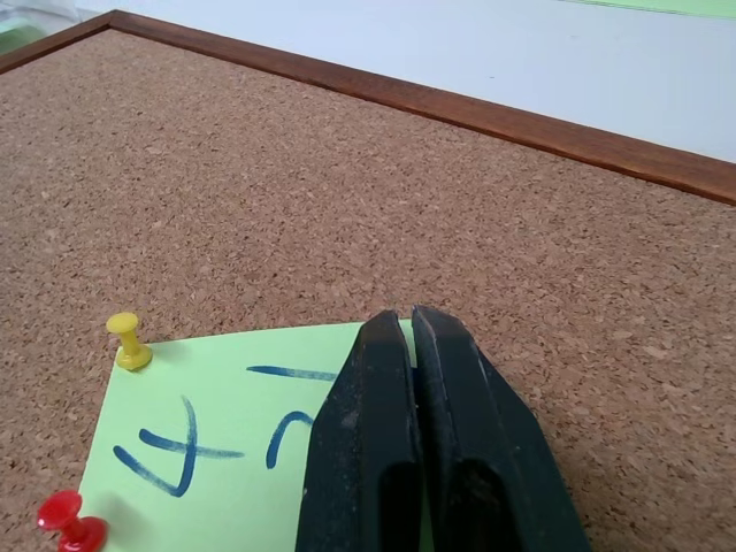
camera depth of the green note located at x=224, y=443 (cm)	9.7
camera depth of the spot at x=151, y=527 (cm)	8.7
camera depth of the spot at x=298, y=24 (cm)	27.5
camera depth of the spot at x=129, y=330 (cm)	10.4
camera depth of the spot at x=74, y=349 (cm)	11.6
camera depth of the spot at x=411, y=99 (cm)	18.1
